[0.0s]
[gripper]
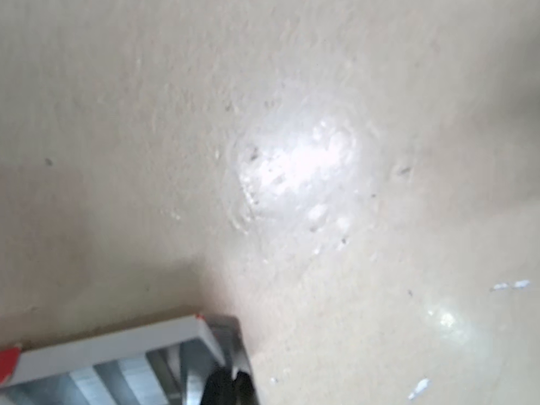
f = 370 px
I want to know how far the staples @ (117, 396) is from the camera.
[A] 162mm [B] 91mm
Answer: B
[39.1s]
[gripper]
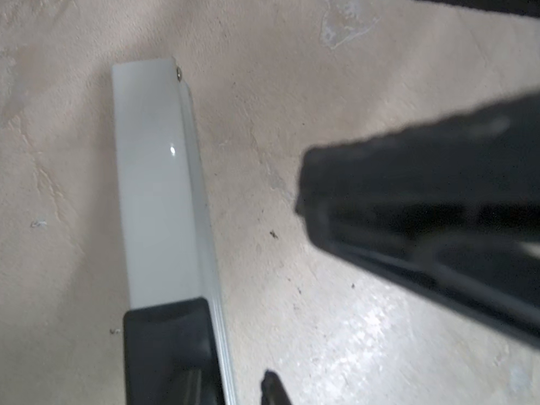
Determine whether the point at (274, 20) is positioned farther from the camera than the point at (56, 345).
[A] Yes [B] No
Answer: A
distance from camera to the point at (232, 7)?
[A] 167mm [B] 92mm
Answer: A
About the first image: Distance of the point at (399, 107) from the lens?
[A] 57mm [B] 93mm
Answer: B
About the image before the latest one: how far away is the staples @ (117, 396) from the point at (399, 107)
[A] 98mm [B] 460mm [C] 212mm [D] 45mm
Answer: A
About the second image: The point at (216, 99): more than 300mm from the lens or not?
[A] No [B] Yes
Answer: A
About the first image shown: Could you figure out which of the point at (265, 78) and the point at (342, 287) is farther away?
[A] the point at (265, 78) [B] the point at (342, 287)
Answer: B
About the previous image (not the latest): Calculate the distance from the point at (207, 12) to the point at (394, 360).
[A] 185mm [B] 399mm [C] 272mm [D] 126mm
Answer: D
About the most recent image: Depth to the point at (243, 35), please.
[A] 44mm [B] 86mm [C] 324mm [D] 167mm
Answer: D
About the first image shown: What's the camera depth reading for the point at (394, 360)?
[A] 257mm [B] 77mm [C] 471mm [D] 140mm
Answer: D
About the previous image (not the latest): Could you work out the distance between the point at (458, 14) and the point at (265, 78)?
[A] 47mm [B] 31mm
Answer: A
